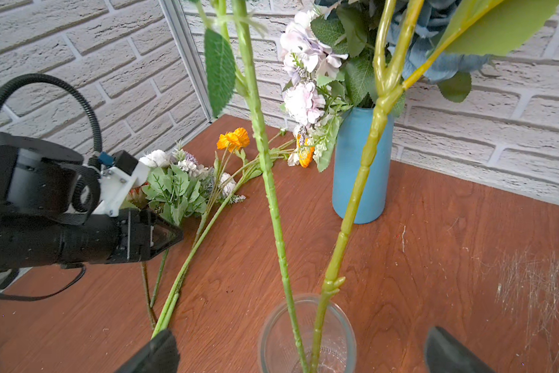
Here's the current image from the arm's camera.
Counting pixel rows from the top of the image, which of the white flower at 303,101 or the stem at 156,286 has the higher row index?
Answer:
the stem
Scanning the photo bottom row first and moving up, which gets encountered later, the stem at 156,286 or the blue vase at 353,132?
Answer:
the blue vase
Which way, leftward or rightward in the camera's view, must the blue vase at 353,132 be slid to knock into the stem at 156,286?
Answer:
leftward
Suppose the camera were aimed squarely at the white flower at 303,101. Which way, left or right, should it pan to center the stem at 156,286?
Answer:
left
